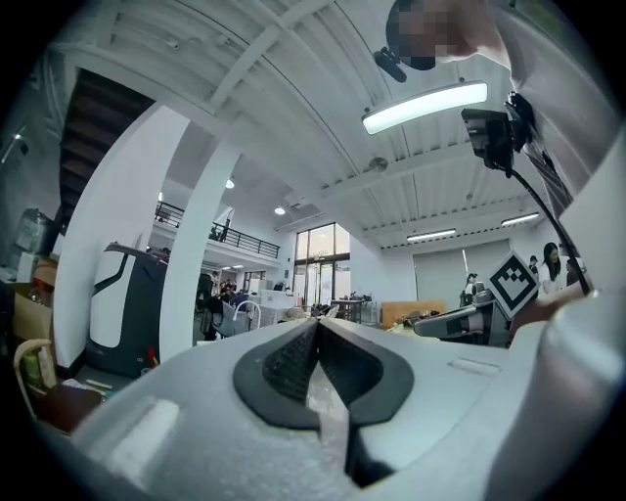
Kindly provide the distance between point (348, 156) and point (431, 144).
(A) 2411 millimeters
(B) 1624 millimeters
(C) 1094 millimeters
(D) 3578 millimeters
(C)
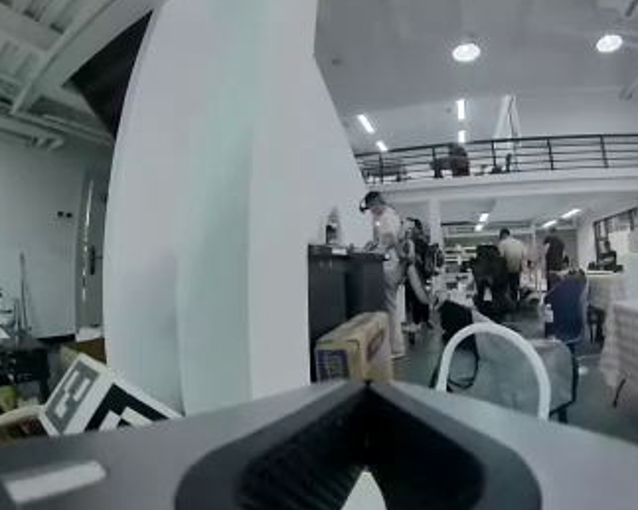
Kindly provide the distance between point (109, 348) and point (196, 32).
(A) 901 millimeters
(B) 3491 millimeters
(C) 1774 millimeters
(C)
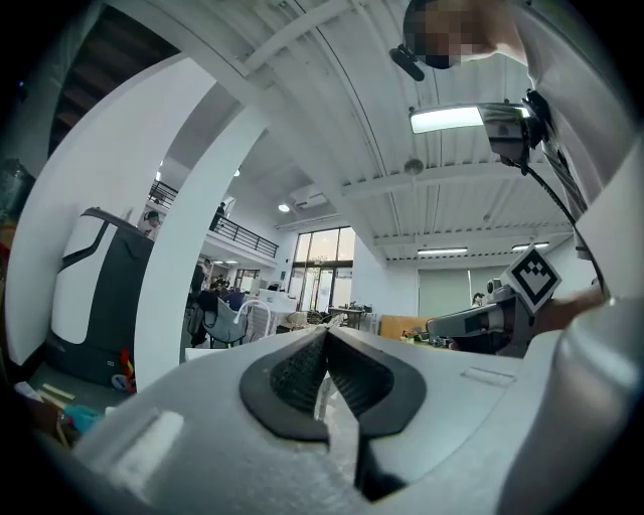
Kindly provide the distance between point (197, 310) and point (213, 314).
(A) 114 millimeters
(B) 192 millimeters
(B)
